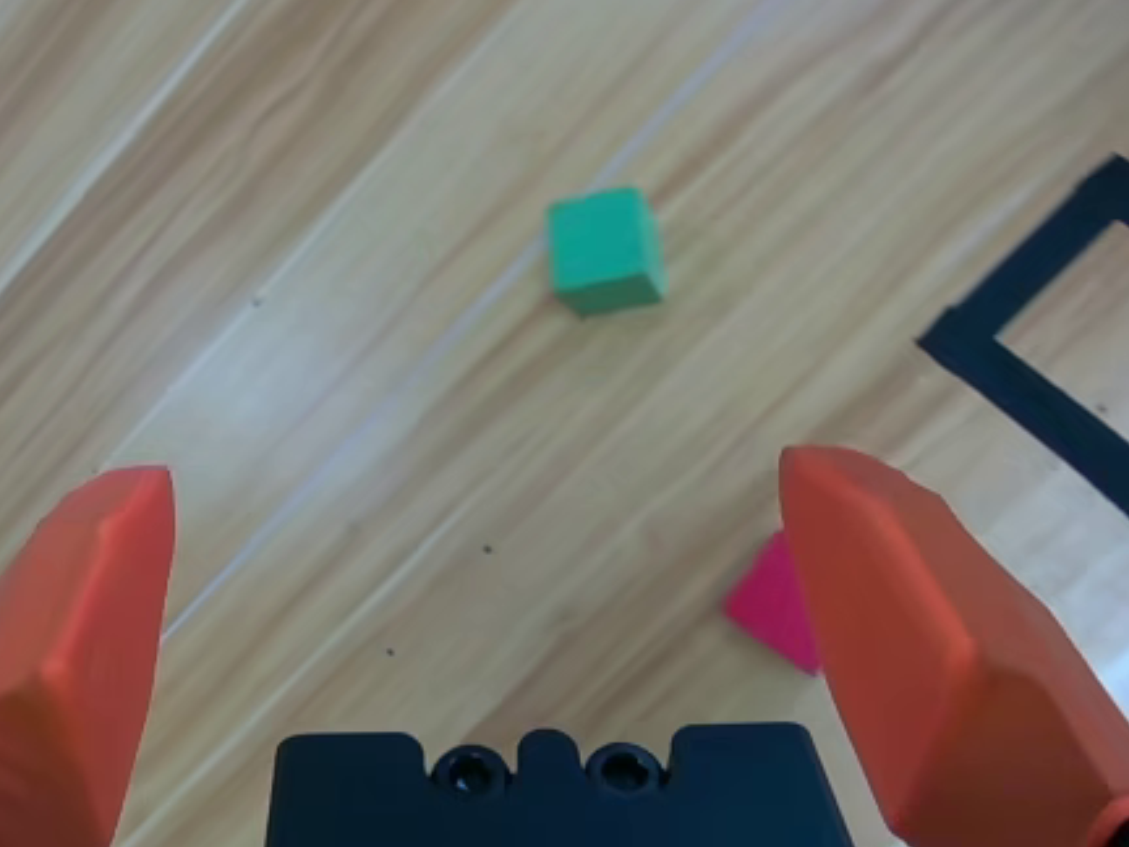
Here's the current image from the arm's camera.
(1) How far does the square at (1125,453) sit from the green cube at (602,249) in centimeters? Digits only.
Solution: 21.0
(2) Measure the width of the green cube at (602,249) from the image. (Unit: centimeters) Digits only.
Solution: 4.7
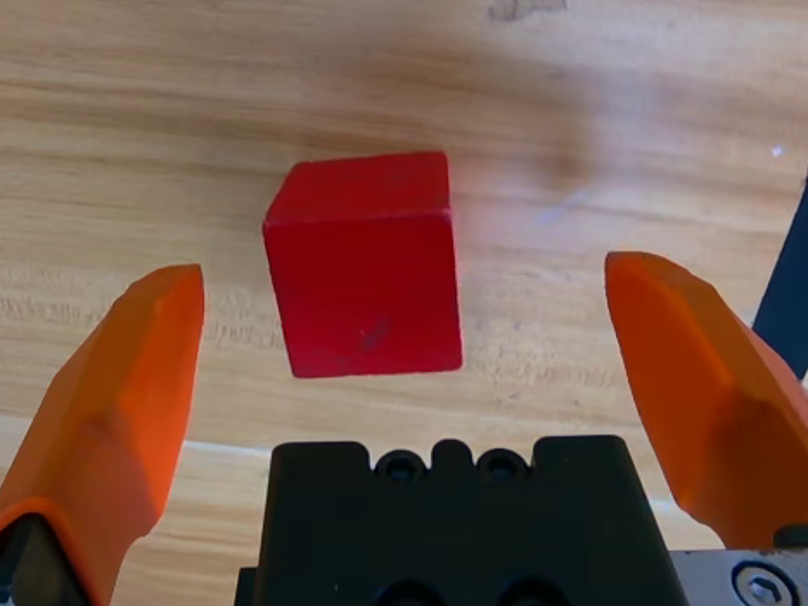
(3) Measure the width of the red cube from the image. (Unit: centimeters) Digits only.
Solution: 4.0
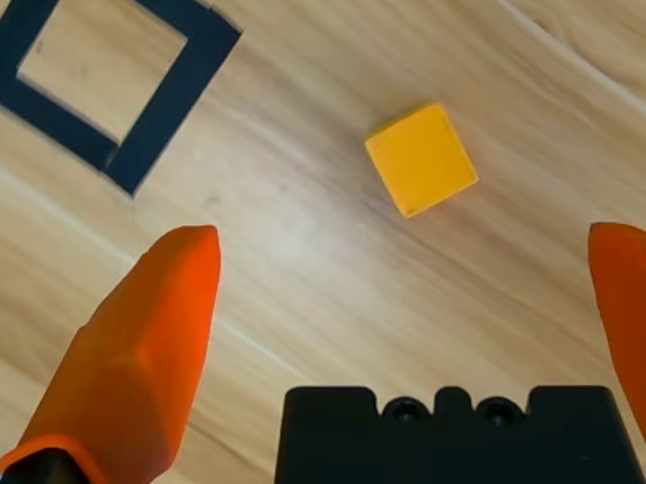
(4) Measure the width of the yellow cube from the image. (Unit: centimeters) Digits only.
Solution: 3.9
